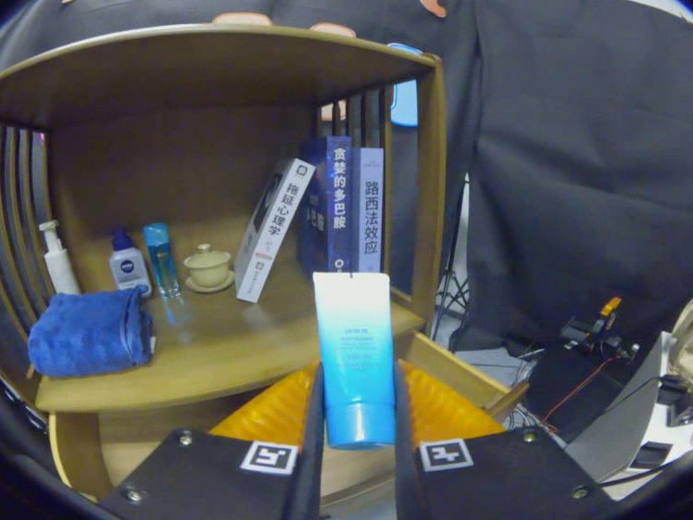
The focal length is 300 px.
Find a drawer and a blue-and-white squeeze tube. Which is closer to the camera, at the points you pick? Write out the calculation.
Drawer: at (456, 368), depth ≈ 32.8 cm
Blue-and-white squeeze tube: at (355, 355), depth ≈ 13.1 cm
Depths: 13.1 < 32.8
Answer: blue-and-white squeeze tube
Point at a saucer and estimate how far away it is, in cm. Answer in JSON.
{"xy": [209, 286], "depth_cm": 44.9}
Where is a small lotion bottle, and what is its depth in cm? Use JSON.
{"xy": [129, 264], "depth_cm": 38.8}
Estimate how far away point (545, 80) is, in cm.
77.4
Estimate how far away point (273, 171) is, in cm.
53.4
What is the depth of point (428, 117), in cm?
32.1
